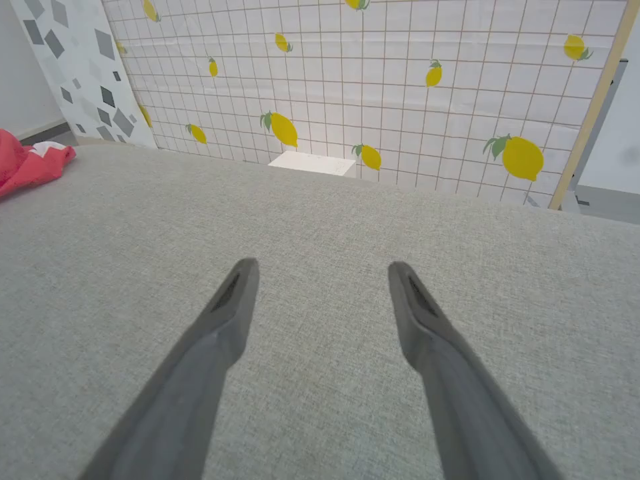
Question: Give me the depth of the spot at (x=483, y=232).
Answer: 9.8 in.

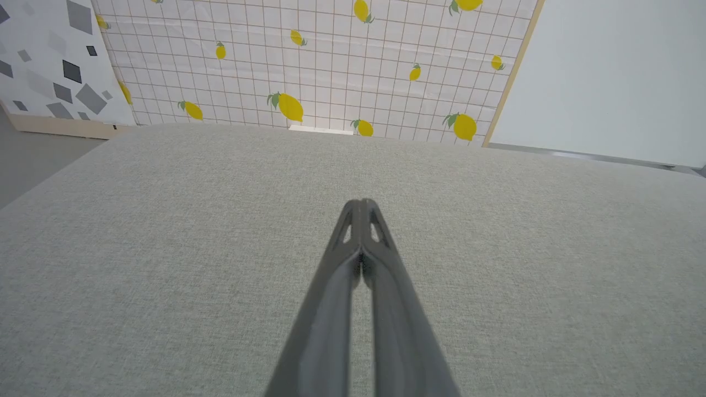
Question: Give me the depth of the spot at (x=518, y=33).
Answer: 28.7 in.

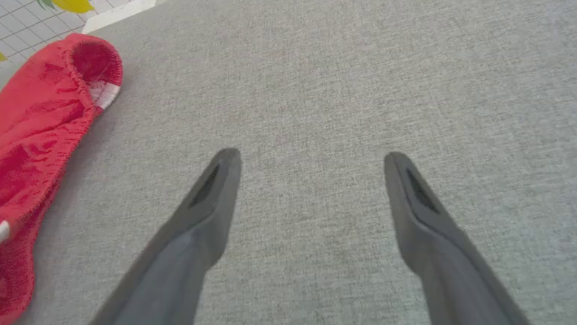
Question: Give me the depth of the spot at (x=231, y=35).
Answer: 9.9 in.

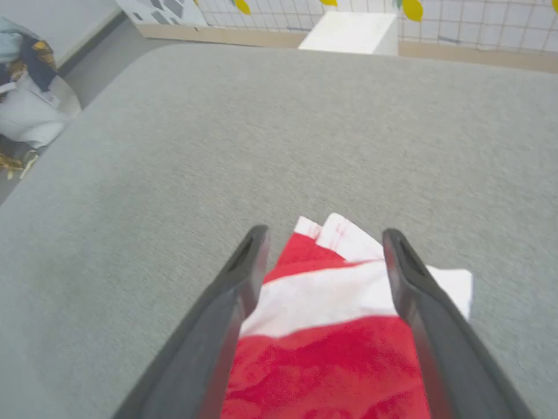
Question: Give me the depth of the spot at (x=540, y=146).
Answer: 8.0 in.

